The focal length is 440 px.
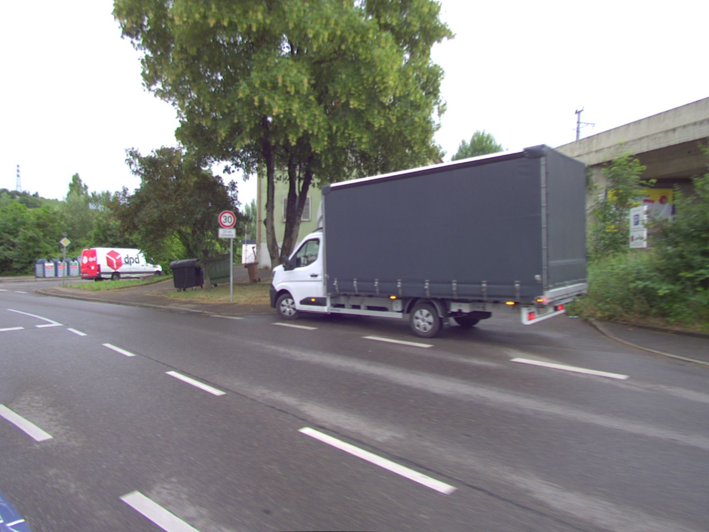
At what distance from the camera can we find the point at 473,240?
7.88 m

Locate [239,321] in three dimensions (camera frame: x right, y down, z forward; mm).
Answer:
(-2970, 1395, 11218)

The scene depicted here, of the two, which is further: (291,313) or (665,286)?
(291,313)

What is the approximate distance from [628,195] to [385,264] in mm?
10619

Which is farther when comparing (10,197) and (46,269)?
(10,197)

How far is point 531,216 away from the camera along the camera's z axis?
7224 millimetres

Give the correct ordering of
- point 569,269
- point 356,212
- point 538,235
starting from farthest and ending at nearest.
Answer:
point 356,212 > point 569,269 > point 538,235

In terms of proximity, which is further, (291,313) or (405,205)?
(291,313)

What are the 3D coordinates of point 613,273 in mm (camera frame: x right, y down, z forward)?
(6116, 171, 10818)

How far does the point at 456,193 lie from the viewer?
8.12m

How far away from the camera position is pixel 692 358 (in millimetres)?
6931

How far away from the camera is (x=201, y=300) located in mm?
16854

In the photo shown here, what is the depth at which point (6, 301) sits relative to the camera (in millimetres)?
19883

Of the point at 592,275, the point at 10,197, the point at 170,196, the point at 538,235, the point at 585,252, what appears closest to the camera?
the point at 538,235

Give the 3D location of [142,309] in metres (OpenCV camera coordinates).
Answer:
(-7.46, 1.49, 15.14)

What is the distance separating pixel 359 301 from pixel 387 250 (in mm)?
1831

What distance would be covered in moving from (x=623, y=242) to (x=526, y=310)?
9078mm

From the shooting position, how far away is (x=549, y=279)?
7.14 m

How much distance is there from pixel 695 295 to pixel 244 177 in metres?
16.7

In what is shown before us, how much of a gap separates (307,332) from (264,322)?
2259mm

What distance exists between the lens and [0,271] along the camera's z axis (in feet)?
145

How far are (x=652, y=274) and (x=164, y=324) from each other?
36.5 feet

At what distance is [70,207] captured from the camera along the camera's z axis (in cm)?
5290
